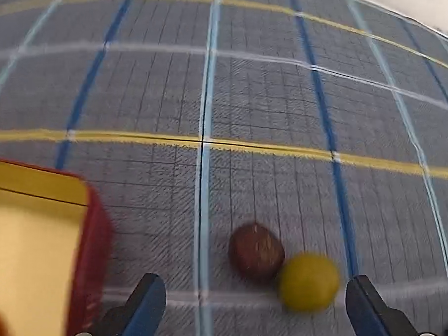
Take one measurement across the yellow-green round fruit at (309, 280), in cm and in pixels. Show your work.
Physical size ≈ 3.4 cm
Edges: (309, 252), (309, 312)
Size in pixels = 312 − 252 = 60 px
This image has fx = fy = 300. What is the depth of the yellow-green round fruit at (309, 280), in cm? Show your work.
Distance from the camera = focal length × physical size ÷ size in pixels = 300 × 3.4 ÷ 60 = 17.0 cm
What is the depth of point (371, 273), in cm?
20.2
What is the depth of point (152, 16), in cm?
27.2
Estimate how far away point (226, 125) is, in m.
0.227
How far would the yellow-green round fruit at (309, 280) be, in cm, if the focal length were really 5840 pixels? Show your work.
Distance from the camera = focal length × physical size ÷ size in pixels = 5840 × 3.4 ÷ 60 = 330.9 cm
